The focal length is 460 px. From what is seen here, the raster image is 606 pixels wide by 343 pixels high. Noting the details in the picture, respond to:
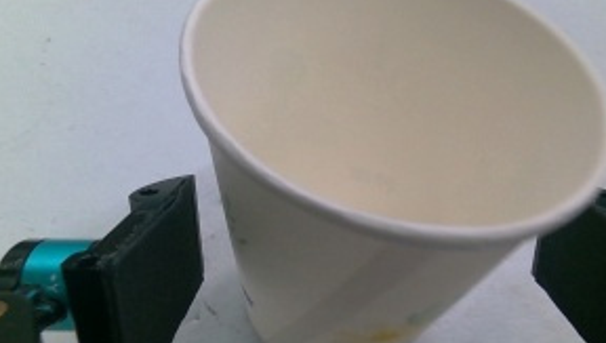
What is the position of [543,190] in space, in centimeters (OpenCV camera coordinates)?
(4.0, 0.3, 7.4)

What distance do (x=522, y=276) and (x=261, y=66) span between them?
0.11m

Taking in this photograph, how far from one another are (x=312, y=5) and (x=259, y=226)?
5.6cm

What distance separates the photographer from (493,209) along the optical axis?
0.302 feet

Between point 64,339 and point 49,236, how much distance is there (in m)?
0.05

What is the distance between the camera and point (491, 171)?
96 millimetres

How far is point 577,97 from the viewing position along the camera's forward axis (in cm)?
7.6

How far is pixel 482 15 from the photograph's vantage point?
9.5 centimetres

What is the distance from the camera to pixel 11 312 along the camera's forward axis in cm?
6.2

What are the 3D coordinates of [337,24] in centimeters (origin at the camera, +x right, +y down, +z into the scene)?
(0.8, -3.3, 10.5)

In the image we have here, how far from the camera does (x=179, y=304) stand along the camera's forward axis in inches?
3.59

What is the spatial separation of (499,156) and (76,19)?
20.3cm

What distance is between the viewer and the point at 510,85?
0.298ft

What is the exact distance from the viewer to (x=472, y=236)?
52 millimetres

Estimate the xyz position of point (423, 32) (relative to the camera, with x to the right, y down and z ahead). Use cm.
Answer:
(2.7, -3.1, 10.2)

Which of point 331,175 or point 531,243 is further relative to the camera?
point 531,243

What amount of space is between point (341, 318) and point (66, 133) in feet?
0.45

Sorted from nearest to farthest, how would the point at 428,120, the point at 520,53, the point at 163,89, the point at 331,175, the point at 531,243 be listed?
the point at 520,53 → the point at 428,120 → the point at 331,175 → the point at 531,243 → the point at 163,89

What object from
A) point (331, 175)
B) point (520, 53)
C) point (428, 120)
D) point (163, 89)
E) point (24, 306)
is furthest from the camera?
point (163, 89)

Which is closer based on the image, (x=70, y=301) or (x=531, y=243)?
(x=70, y=301)

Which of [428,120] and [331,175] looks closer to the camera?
[428,120]

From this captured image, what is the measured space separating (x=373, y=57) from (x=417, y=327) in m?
0.06

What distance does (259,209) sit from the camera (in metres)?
0.06
